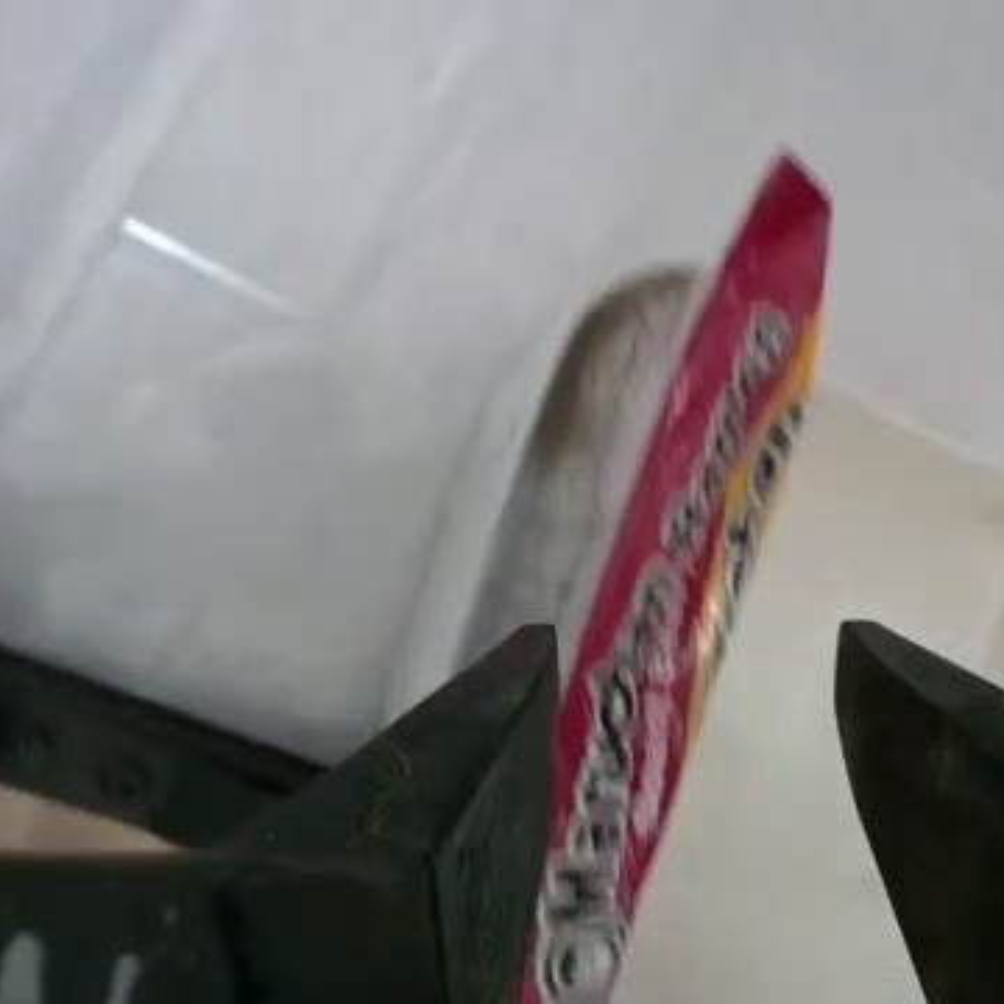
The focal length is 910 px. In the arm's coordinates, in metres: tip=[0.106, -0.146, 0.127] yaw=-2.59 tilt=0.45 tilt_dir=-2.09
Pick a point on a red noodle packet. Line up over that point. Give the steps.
Red noodle packet: pixel (681, 584)
Going straight down, the gripper lands at: (615, 613)
Offset right in the image ≈ 0.011 m
Offset up in the image ≈ 0.004 m
Image right, in the arm's axes = (cos(yaw), sin(yaw)) = (cos(-2.59), sin(-2.59)) = (-0.852, -0.524)
Image up, in the arm's axes = (-sin(yaw), cos(yaw)) = (0.524, -0.852)
Move = offset right * image right + offset up * image up = 0.011 * (-0.852, -0.524) + 0.004 * (0.524, -0.852) = (-0.007, -0.009) m
Goal = tip + move = (0.106, -0.146) + (-0.007, -0.009) = (0.099, -0.155) m
Distance to move = sqrt((-0.007)^2 + (-0.009)^2) = 0.011 m
Lined up already (within 0.02 m)? 0.011 < 0.02, so yes
